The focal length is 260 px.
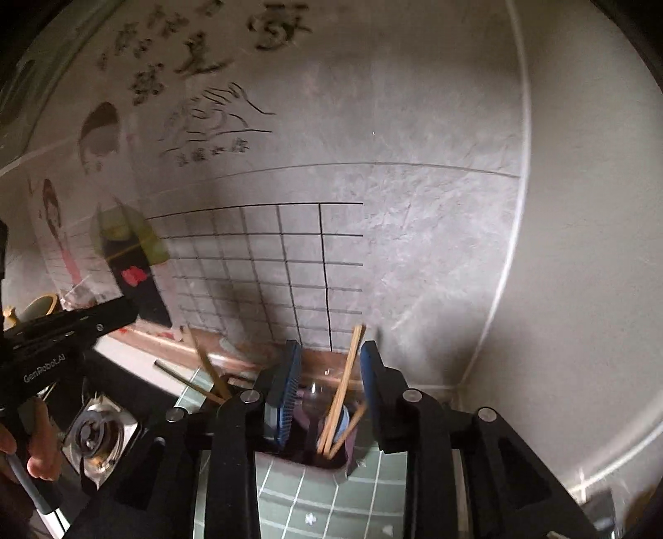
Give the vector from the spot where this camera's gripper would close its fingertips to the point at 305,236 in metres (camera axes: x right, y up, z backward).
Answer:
(-0.025, 0.079, -0.113)

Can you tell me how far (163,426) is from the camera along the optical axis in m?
0.054

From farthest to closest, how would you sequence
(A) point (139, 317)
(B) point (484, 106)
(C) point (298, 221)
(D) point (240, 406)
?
1. (A) point (139, 317)
2. (C) point (298, 221)
3. (B) point (484, 106)
4. (D) point (240, 406)

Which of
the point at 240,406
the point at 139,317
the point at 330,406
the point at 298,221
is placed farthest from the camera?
the point at 139,317

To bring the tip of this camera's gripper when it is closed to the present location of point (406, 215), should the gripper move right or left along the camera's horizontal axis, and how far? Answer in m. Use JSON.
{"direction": "right", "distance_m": 0.064}

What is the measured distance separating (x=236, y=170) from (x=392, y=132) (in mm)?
146

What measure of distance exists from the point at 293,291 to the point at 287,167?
135 mm

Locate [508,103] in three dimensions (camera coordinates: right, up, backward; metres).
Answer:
(0.143, 0.143, -0.129)

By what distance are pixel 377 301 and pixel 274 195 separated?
14.9 cm

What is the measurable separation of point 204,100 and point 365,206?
191 millimetres

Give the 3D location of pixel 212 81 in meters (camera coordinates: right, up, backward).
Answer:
(-0.111, 0.188, -0.165)

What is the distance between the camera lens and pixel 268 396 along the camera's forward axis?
7.7cm

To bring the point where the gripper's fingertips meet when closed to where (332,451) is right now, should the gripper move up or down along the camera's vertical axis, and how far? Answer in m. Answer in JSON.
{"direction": "down", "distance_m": 0.147}

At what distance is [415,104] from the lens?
0.508ft

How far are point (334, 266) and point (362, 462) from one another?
0.892ft

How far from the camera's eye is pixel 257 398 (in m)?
0.075

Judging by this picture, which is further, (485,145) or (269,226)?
(269,226)

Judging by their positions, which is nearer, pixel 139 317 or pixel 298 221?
pixel 298 221

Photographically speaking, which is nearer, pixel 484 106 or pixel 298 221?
pixel 484 106

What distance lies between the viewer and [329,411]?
0.256 meters

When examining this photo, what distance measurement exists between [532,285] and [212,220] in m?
0.316

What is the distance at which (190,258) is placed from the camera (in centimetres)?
29.2

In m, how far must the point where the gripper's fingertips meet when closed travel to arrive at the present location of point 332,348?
0.199

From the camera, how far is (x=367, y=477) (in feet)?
0.880

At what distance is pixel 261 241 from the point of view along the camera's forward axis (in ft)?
0.835

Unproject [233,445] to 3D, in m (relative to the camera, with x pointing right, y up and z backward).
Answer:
(-0.026, -0.043, -0.053)

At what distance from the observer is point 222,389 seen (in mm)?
292
